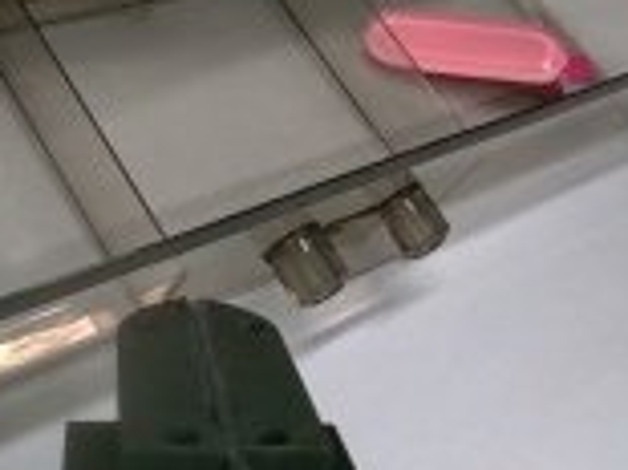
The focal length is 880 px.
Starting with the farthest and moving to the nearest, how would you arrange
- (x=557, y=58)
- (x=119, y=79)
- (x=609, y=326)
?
(x=557, y=58)
(x=609, y=326)
(x=119, y=79)

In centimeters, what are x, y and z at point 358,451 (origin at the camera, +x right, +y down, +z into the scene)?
(0.7, 3.7, 15.4)

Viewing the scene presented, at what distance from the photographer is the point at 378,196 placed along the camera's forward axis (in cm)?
15.9

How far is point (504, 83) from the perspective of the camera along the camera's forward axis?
23.3 cm

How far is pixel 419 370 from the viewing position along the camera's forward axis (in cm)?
17.0

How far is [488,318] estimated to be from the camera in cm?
18.6

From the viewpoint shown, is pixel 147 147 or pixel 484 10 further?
pixel 484 10

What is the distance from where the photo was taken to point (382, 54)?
214 millimetres

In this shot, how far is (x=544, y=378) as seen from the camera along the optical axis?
184 millimetres

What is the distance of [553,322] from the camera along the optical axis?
0.194 m

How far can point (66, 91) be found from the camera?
0.549 feet

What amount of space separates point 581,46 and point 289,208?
0.467 ft

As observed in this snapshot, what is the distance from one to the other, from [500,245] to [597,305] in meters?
0.024

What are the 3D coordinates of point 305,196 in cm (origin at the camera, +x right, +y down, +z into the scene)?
(-0.2, -0.6, 14.1)

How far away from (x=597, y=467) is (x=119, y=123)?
11.1 centimetres

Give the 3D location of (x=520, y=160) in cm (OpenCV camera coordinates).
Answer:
(4.4, -1.6, 21.2)

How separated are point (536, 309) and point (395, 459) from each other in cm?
5.3

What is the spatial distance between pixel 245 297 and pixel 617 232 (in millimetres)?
98

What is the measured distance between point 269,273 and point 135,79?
5.1cm

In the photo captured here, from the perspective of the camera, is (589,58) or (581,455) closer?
(581,455)

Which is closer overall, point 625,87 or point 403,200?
point 403,200

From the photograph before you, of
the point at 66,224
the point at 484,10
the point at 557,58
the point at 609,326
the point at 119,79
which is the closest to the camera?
the point at 66,224

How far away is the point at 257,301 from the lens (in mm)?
163
